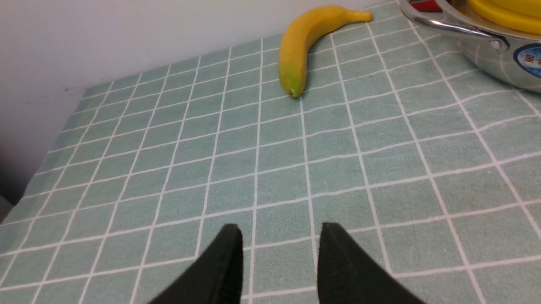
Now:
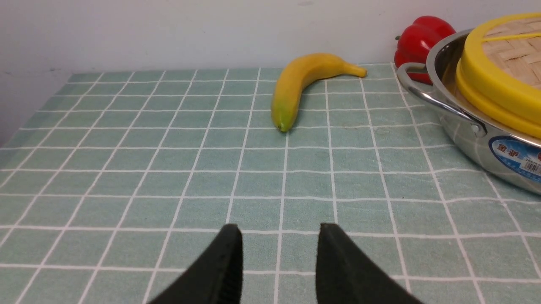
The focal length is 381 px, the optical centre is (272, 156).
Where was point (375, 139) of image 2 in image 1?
[393, 82]
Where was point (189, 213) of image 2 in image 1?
[218, 197]
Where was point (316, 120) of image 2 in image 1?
[327, 77]
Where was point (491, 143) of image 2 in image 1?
[516, 56]
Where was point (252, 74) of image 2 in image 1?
[255, 47]
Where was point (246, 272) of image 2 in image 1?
[282, 243]
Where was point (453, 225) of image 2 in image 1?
[490, 153]
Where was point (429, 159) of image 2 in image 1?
[454, 90]
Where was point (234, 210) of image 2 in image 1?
[260, 186]
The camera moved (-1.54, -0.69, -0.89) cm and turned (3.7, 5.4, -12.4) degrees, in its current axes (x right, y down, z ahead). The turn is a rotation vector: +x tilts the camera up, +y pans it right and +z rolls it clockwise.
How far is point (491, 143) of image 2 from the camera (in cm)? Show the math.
Same point in image 1: (516, 56)
Lens distortion: small
Without the rotation = (516, 56) rotated by (-3.7, -5.4, 12.4) degrees = (478, 134)
Shift in x = 478 - 491 = -13 px
Pixels from centre = 478 - 272 = 206 px
Depth = (focal length · move right - pixels from centre · move ahead) / shift = (381 · (-1.54) - 206 · (-0.89)) / (-13) = (-586.74 - (-183.34)) / (-13) = -403.4 / (-13) = 31.0 cm
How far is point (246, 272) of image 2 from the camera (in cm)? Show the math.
Same point in image 1: (282, 243)
Lens distortion: small
Without the rotation = (282, 243) rotated by (-3.7, -5.4, 12.4) degrees = (224, 266)
Shift in x = 224 - 246 = -22 px
Pixels from centre = 224 - 272 = -48 px
Depth = (focal length · move right - pixels from centre · move ahead) / shift = (381 · (-1.54) - (-48) · (-0.89)) / (-22) = (-586.74 - 42.72) / (-22) = -629.46 / (-22) = 28.6 cm
